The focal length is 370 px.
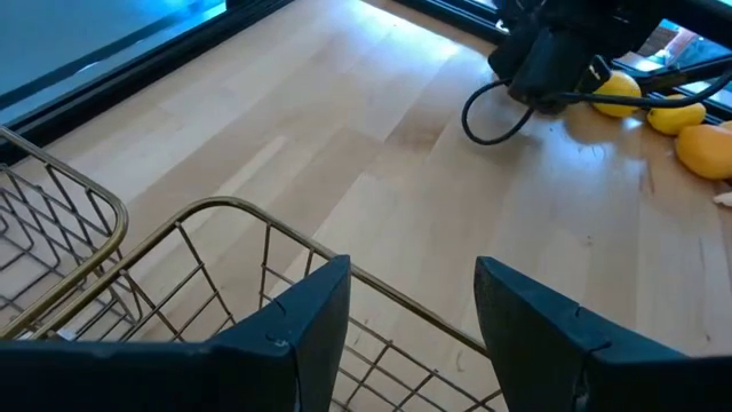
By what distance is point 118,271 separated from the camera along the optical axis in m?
0.14

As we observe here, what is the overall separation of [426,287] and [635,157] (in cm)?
35.7

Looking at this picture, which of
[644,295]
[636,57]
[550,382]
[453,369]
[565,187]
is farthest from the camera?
[636,57]

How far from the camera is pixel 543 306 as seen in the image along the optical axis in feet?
0.23

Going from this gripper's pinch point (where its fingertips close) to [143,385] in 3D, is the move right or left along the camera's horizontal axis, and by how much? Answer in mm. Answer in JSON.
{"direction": "left", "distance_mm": 33}

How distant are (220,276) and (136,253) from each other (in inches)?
5.29

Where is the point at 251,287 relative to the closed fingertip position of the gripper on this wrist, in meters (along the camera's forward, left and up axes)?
(0.167, 0.099, -0.040)

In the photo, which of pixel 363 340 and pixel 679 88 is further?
pixel 679 88

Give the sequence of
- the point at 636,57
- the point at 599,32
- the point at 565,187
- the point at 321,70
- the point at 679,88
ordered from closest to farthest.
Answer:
the point at 599,32 → the point at 565,187 → the point at 321,70 → the point at 679,88 → the point at 636,57

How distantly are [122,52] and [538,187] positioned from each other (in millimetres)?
458

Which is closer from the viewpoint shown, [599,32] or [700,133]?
[599,32]

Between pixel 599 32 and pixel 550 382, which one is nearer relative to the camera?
pixel 550 382

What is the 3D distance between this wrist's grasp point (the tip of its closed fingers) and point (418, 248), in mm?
218

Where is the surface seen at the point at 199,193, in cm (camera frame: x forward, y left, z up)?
(31.6, 14.5, 1.3)

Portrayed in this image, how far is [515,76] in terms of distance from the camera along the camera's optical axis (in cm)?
37.0

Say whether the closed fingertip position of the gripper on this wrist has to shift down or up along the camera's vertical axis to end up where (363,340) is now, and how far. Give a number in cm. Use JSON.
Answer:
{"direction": "down", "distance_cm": 7.6}

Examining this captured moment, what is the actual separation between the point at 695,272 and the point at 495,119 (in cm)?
26.1

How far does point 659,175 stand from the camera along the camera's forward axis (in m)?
0.45

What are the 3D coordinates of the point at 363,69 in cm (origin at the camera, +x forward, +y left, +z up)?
(46.6, 0.8, 17.7)

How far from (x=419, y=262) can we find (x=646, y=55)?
58.6cm

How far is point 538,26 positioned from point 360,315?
0.32m

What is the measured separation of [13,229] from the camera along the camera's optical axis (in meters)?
0.27

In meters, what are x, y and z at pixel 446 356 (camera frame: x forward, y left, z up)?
(0.274, -0.057, -0.109)

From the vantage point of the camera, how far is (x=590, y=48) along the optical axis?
329mm

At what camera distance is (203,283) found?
10.71 inches

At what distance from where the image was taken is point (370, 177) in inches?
14.27

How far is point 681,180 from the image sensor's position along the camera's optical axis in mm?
455
